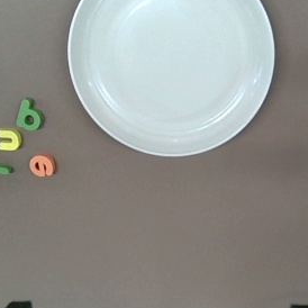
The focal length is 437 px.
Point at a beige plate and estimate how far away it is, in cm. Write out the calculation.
Location: (170, 51)
Edge pixels: (68, 52), (274, 52)
Size in pixels = 274 - 68 = 206 px
Physical size ≈ 19.7 cm
Depth = focal length × physical size / size in pixels = 437 × 19.7 / 206 = 41.8 cm
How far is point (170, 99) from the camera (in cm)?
45.4
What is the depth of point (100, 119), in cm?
44.1
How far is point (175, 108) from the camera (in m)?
0.456
